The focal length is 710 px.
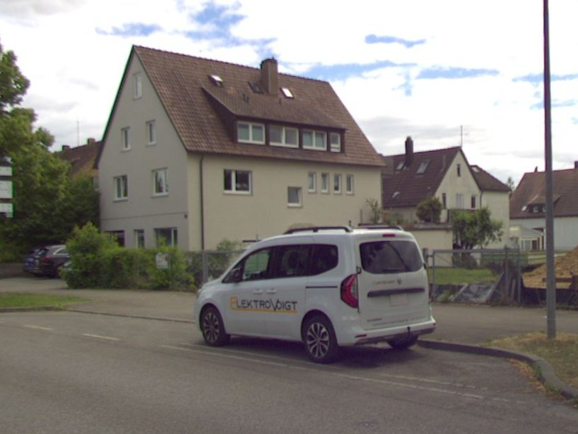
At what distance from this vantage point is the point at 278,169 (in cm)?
4087

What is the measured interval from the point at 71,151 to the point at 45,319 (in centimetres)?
6127

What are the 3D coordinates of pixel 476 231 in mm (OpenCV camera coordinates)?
(13196, 967, 48574)

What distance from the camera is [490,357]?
9.56 m

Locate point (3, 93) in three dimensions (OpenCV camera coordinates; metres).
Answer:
(-9.26, -3.90, 24.96)

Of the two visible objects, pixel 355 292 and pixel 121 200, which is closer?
pixel 355 292

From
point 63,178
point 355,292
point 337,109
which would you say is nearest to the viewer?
point 355,292

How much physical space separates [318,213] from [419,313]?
32.7 metres

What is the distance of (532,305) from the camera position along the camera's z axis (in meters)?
14.5

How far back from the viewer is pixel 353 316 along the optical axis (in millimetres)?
9268

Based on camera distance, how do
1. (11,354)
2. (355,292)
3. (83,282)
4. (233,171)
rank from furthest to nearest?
(233,171) → (83,282) → (11,354) → (355,292)

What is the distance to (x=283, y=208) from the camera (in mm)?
40952

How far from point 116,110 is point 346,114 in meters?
14.9

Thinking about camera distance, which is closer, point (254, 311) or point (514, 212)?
point (254, 311)

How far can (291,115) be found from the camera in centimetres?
4323

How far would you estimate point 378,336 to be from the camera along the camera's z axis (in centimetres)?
929

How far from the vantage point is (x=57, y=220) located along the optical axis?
43.1 meters

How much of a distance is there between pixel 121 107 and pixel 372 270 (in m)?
35.9

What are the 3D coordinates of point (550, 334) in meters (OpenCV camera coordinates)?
(3.78, 1.65, 9.82)

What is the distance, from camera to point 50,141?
85.8 feet

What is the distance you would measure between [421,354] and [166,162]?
30505 mm

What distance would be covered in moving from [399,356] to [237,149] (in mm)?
30065

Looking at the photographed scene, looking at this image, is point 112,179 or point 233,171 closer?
point 233,171
